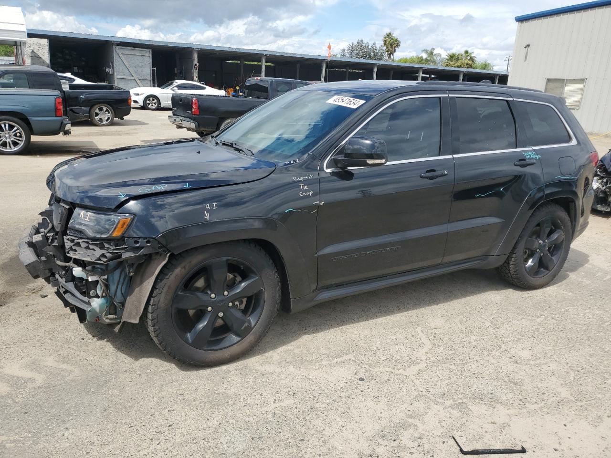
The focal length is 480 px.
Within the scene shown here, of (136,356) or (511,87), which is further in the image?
(511,87)

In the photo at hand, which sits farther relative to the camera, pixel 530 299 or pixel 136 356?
pixel 530 299

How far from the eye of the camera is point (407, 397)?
294 centimetres

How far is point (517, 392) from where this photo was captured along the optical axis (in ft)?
9.93

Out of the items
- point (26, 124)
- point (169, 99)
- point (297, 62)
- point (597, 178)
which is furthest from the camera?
point (297, 62)

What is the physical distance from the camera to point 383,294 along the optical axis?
14.5ft

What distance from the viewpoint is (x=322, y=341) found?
3537 millimetres

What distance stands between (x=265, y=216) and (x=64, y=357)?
63.9 inches

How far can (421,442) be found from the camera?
101 inches

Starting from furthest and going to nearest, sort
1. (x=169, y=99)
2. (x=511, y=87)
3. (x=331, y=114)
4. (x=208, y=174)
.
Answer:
(x=169, y=99), (x=511, y=87), (x=331, y=114), (x=208, y=174)

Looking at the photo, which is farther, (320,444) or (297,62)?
(297,62)

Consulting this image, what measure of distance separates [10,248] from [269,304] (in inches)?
131

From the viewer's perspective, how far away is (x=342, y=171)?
131 inches

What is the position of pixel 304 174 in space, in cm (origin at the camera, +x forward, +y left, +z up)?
(321, 0, 36)

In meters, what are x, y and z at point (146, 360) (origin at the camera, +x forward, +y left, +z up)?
(3.18, 1.04, -0.87)

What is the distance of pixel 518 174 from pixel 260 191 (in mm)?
2357

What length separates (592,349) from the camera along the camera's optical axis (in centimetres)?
357

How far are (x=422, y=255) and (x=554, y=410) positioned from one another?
1.39 m

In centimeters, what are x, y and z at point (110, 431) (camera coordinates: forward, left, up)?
(255, 103, -106)

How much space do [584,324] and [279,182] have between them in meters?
2.82

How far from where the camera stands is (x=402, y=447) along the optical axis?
2535 millimetres

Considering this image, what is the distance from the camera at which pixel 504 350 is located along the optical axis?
3520 millimetres

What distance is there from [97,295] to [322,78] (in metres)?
34.5
